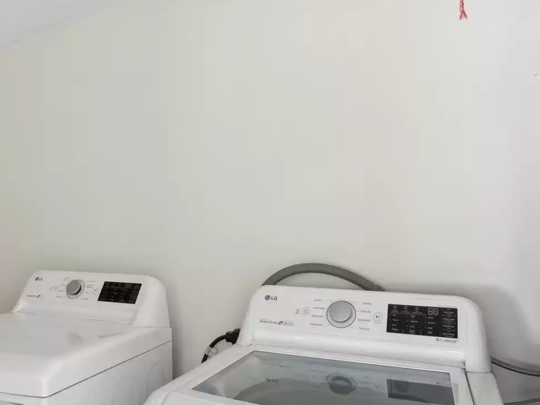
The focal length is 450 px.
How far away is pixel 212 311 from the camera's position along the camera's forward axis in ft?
4.82

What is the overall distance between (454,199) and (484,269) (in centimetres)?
19

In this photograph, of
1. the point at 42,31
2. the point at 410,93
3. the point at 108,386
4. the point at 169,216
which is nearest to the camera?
the point at 108,386

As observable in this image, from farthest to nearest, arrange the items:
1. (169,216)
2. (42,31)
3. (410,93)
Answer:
(42,31)
(169,216)
(410,93)

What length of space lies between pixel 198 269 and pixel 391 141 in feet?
2.37

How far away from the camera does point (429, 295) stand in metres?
1.16

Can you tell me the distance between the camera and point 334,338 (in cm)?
114

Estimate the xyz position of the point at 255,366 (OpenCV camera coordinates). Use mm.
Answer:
(-39, 400, 1079)

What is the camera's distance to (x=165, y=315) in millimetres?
1437

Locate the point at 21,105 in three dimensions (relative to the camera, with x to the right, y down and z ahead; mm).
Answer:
(-1073, -421, 1832)

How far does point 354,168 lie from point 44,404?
1.00 meters

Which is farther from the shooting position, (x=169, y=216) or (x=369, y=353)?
(x=169, y=216)

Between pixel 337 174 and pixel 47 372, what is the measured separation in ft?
3.04

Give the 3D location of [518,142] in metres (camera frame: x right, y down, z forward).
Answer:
(0.61, -0.15, 1.21)

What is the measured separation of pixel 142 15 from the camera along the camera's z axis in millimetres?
1627

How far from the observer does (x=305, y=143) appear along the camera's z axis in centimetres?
139

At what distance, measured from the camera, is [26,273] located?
70.1 inches

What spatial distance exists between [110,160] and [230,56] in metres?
0.58

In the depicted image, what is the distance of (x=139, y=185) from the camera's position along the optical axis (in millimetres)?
1585

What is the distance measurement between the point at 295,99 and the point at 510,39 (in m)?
0.56

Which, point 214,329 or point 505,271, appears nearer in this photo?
point 505,271

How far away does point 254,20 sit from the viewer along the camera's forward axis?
148 cm

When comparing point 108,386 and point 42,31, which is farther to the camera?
point 42,31
